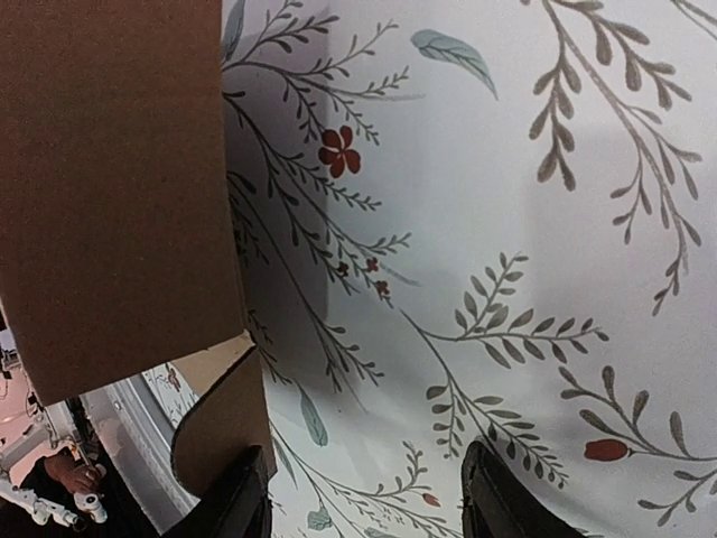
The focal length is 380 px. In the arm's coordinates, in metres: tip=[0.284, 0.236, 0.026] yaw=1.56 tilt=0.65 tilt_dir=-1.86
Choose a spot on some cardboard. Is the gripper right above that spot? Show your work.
Cardboard: pixel (118, 271)
Where the gripper would land: (401, 427)
Offset right in the image: about -0.027 m
Offset up in the image: about 0.059 m
Image right, in the arm's axes = (cos(yaw), sin(yaw)) = (cos(1.56), sin(1.56)) = (0.011, 1.000)
Image up, in the arm's axes = (-sin(yaw), cos(yaw)) = (-1.000, 0.011)
Move = offset right * image right + offset up * image up = -0.027 * (0.011, 1.000) + 0.059 * (-1.000, 0.011) = (-0.059, -0.026) m
Target = tip + move = (0.284, 0.236) + (-0.059, -0.026) = (0.225, 0.210) m
Distance to move = sqrt((-0.059)^2 + (-0.026)^2) = 0.064 m
Lined up (within 0.02 m)? 0.064 >= 0.02, so no
